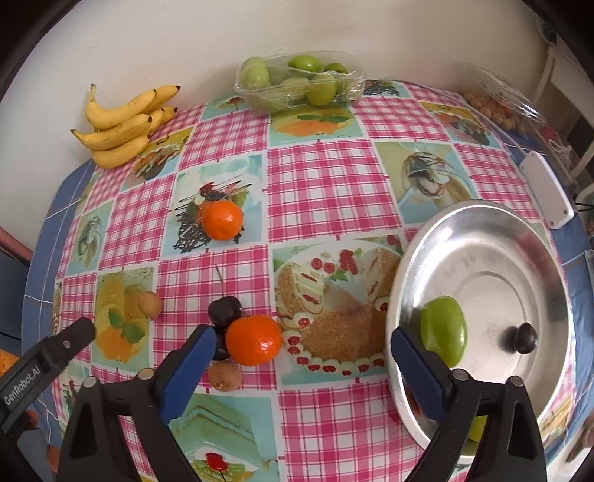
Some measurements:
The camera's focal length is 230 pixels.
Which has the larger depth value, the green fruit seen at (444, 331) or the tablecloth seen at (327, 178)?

the tablecloth

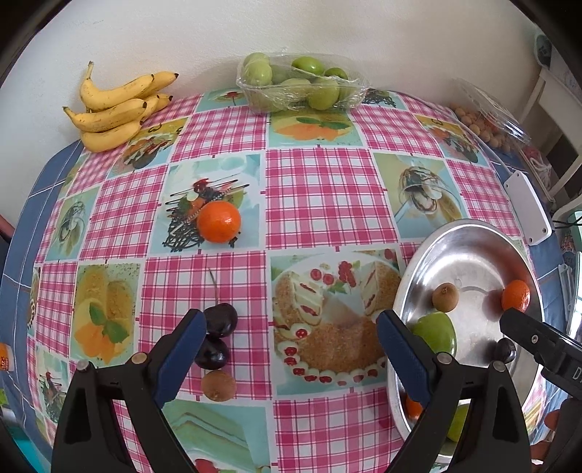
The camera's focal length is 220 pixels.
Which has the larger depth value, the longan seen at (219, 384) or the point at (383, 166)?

the point at (383, 166)

